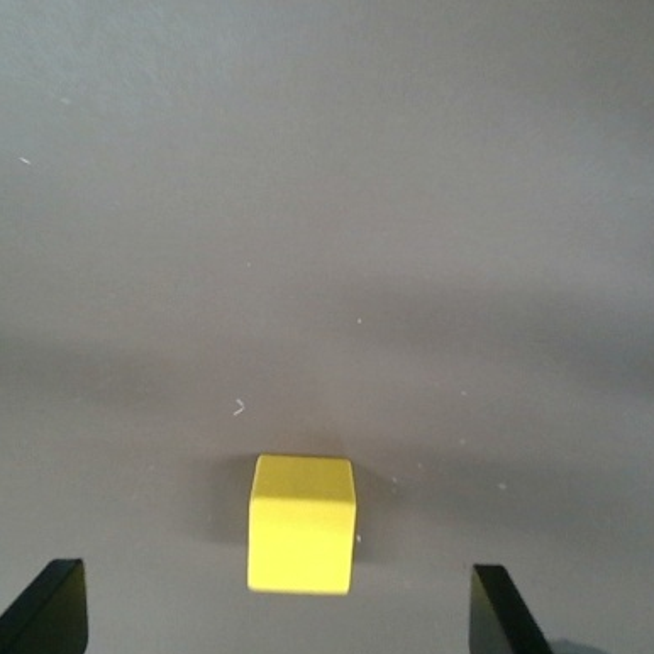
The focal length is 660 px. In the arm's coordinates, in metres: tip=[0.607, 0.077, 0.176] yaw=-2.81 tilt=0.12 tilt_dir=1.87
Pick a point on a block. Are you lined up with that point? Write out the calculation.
Block: pixel (300, 524)
Where the gripper would land: (304, 373)
Offset right in the picture ~ -0.002 m
Offset up in the picture ~ -0.061 m
Picture right, in the arm's axes = (cos(yaw), sin(yaw)) = (cos(-2.81), sin(-2.81)) = (-0.946, -0.326)
Picture up, in the arm's axes = (-sin(yaw), cos(yaw)) = (0.326, -0.946)
Move = offset right * picture right + offset up * picture up = -0.002 * (-0.946, -0.326) + (-0.061) * (0.326, -0.946) = (-0.018, 0.058) m
Target = tip + move = (0.607, 0.077) + (-0.018, 0.058) = (0.589, 0.135) m
Length of the move = sqrt((-0.018)**2 + 0.058**2) = 0.061 m
Lined up (within 0.02 m)? 0.061 >= 0.02, so no
